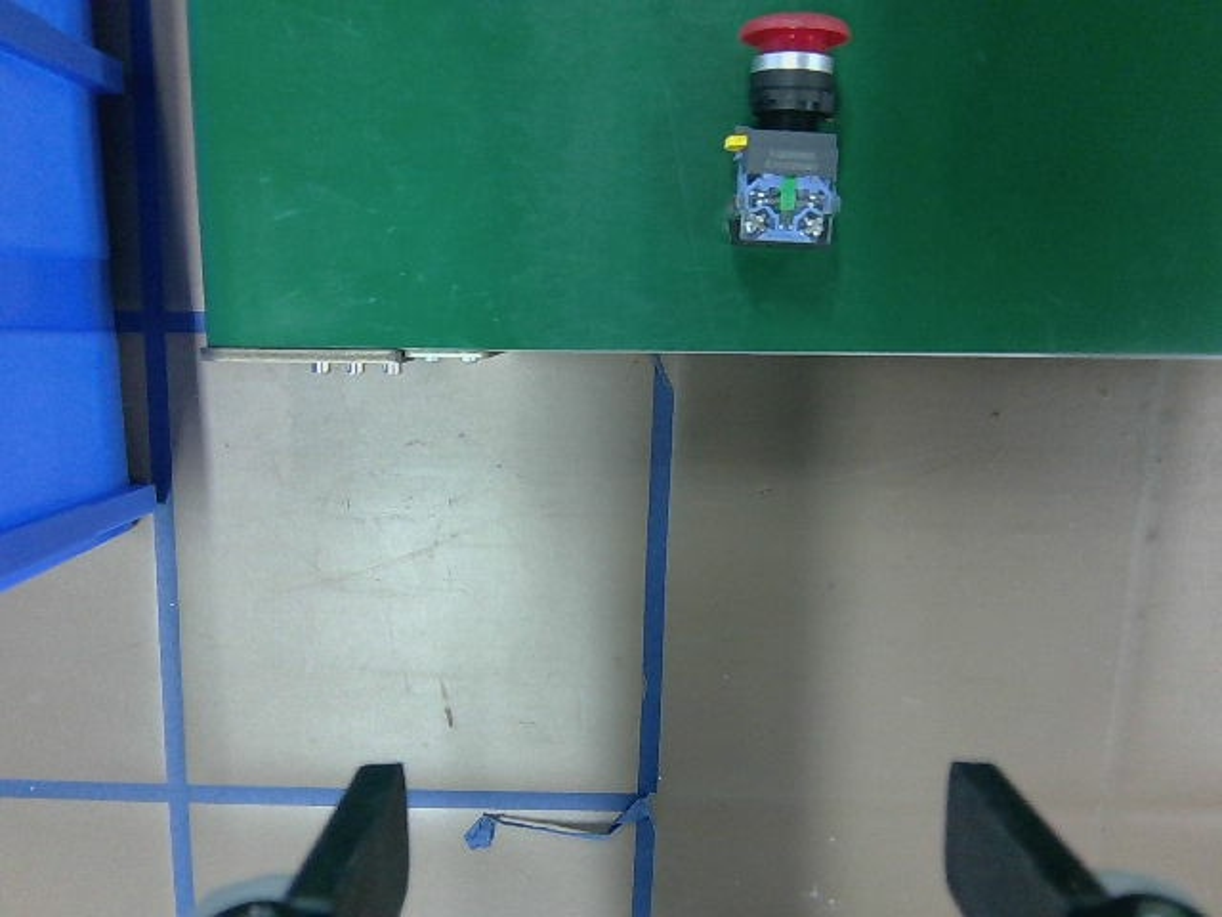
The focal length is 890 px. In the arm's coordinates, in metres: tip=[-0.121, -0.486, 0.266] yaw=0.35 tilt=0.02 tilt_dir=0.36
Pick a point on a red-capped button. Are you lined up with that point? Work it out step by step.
Red-capped button: pixel (770, 33)
Going straight down, the gripper lands at: (633, 516)
Offset right in the picture ≈ 0.050 m
Offset up in the picture ≈ 0.192 m
Picture right, in the arm's axes = (cos(yaw), sin(yaw)) = (cos(0.35), sin(0.35)) = (0.939, 0.343)
Picture up, in the arm's axes = (-sin(yaw), cos(yaw)) = (-0.343, 0.939)
Move = offset right × picture right + offset up × picture up = 0.050 × (0.939, 0.343) + 0.192 × (-0.343, 0.939) = (-0.019, 0.197) m
Target = tip + move = (-0.121, -0.486) + (-0.019, 0.197) = (-0.140, -0.289) m
Length of the move = √((-0.019)² + 0.197²) = 0.198 m
Lined up (within 0.02 m)? 0.198 ≥ 0.02, so no
